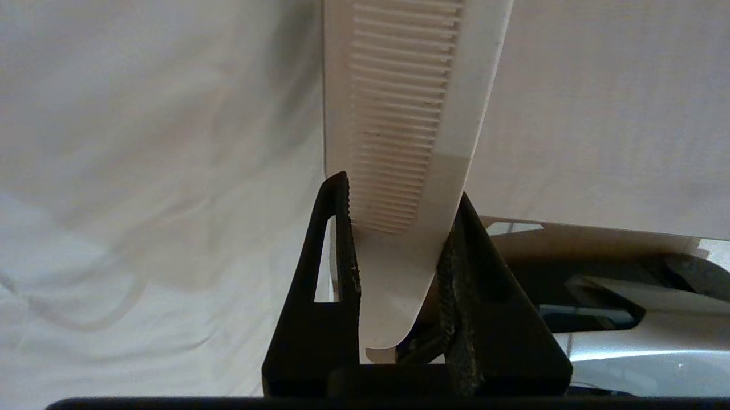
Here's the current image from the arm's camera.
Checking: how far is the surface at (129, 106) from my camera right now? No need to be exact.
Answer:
Around 14 cm.
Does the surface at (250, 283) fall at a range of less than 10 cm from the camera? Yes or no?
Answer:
no
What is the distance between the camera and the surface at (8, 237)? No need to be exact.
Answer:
15 cm or so.
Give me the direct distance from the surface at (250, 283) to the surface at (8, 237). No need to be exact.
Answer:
Best guess: 11 cm.
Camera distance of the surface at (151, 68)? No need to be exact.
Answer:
Estimated at 14 cm.
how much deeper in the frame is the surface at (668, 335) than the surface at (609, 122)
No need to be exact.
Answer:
36 cm.
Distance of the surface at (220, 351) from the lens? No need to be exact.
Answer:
20 cm.
